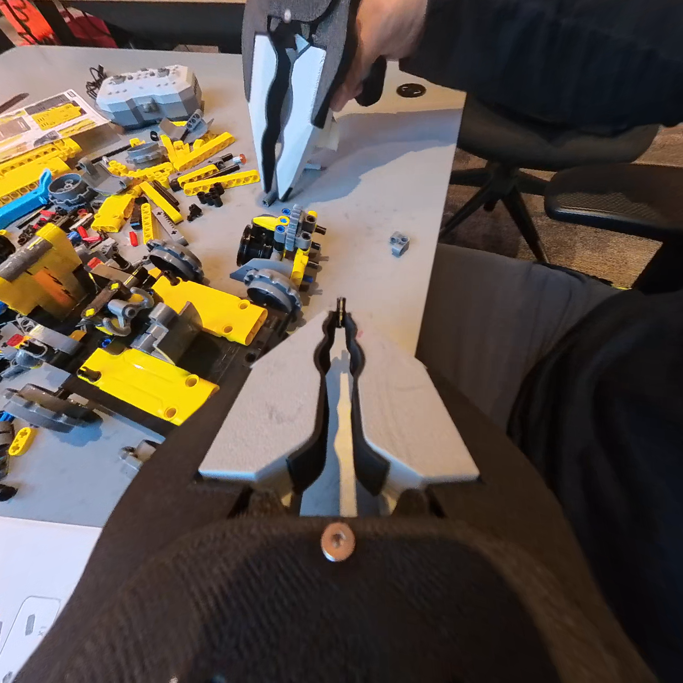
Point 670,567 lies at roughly 5 inches from the camera.
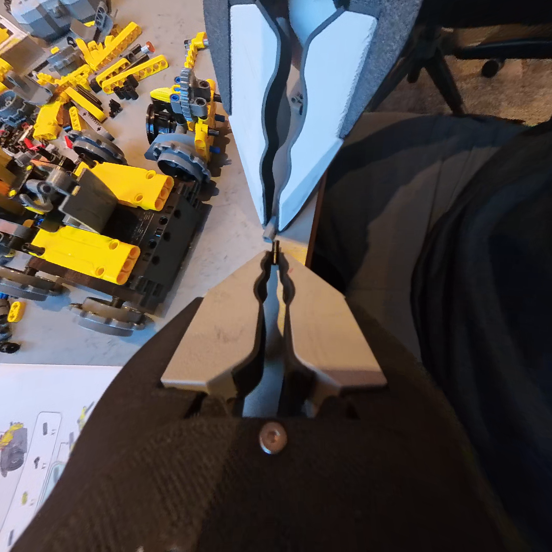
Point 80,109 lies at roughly 9 inches from the camera.
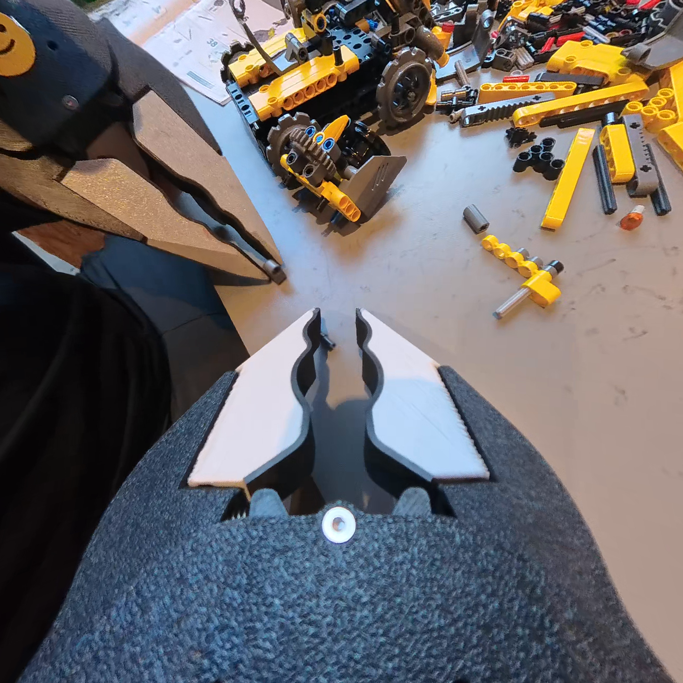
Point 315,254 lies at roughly 7 inches from the camera.
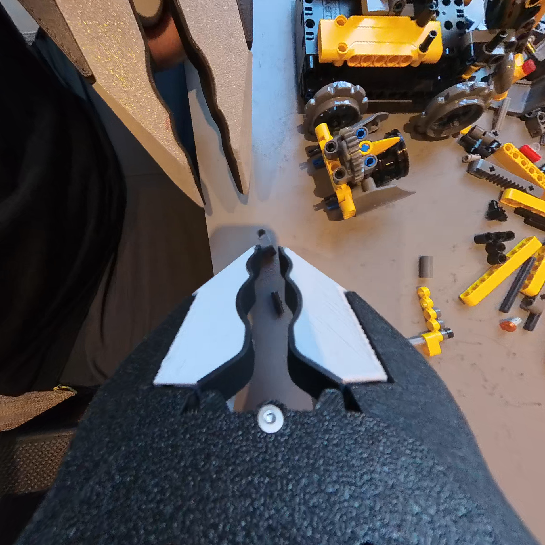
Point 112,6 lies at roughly 3 inches from the camera.
